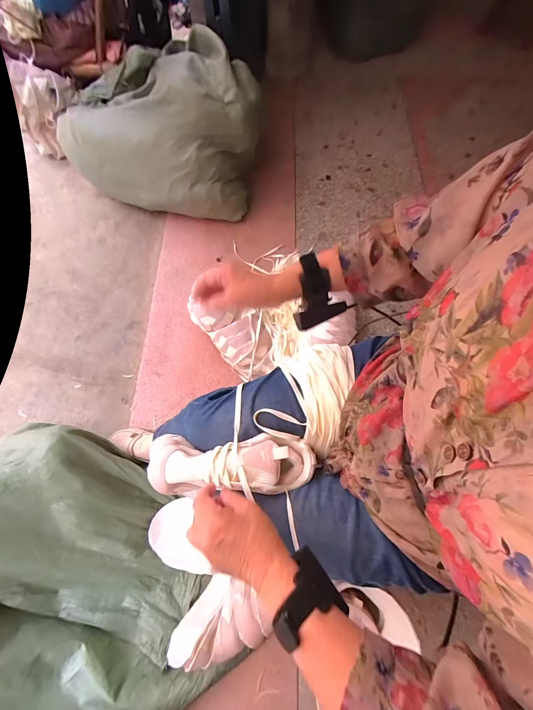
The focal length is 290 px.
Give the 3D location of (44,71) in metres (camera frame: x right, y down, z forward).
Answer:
(-0.825, -1.052, 1.065)

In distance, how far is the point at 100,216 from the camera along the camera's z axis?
1.20 metres

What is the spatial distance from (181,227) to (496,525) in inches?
48.10

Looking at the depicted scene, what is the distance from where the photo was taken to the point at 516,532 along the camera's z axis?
152 mm

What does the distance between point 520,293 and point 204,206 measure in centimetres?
107.1

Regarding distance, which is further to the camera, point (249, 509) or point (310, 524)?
point (310, 524)

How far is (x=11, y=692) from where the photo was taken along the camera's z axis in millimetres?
562

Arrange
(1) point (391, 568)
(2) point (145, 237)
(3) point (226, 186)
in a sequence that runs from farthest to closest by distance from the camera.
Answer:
(2) point (145, 237), (3) point (226, 186), (1) point (391, 568)

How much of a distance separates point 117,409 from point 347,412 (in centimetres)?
76.7

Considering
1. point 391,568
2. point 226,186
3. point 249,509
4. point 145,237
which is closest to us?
point 249,509

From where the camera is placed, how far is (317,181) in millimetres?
1225

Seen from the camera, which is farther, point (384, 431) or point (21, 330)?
point (21, 330)

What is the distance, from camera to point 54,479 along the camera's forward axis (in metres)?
0.63

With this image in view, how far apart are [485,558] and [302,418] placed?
28.0 cm

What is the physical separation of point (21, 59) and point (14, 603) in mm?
1712

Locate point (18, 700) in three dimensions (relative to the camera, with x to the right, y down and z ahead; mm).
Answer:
(-485, 677, 561)

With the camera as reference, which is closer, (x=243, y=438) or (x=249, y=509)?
(x=249, y=509)

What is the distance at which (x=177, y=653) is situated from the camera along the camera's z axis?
568 millimetres

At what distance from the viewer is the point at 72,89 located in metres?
1.13

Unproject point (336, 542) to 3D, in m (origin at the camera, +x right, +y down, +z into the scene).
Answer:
(0.090, 0.242, 0.369)

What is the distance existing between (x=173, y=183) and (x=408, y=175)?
1007 mm

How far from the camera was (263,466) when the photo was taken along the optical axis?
396 mm

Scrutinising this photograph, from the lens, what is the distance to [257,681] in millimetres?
684
